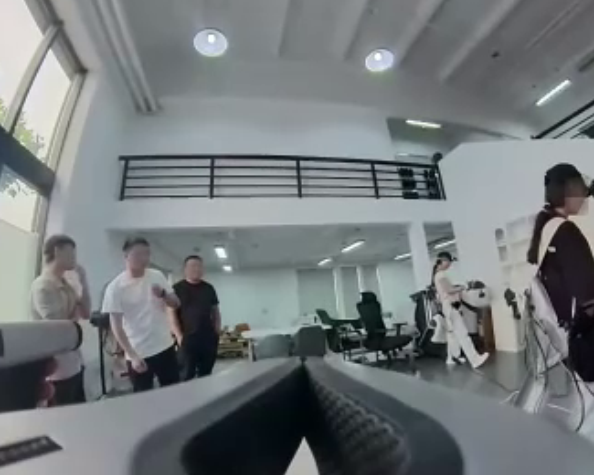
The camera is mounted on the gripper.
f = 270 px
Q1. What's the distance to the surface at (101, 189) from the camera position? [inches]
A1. Approx. 141.5 in.

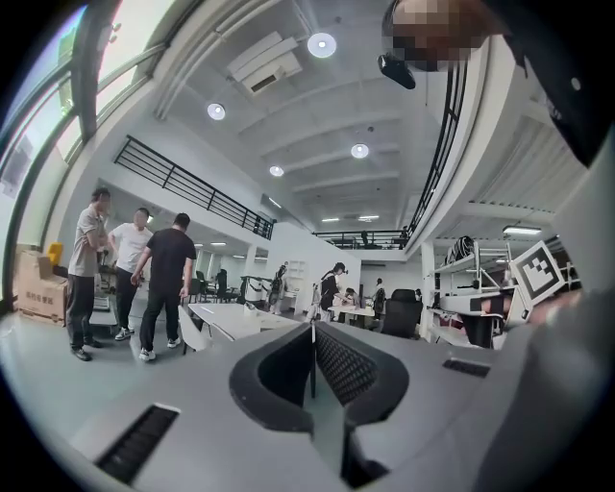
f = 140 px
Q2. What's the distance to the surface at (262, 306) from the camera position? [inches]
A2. Approx. 189.2 in.

